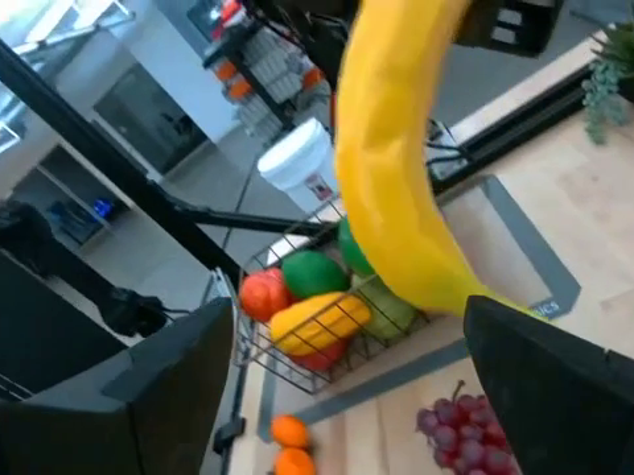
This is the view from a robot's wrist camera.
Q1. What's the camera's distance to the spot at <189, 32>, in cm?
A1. 499.4

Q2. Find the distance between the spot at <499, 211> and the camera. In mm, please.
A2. 560

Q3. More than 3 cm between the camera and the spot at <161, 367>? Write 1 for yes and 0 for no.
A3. 1

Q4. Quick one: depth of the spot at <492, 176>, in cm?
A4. 62.4

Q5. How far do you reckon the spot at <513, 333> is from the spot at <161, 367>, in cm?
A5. 6.6

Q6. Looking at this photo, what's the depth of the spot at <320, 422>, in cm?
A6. 50.0

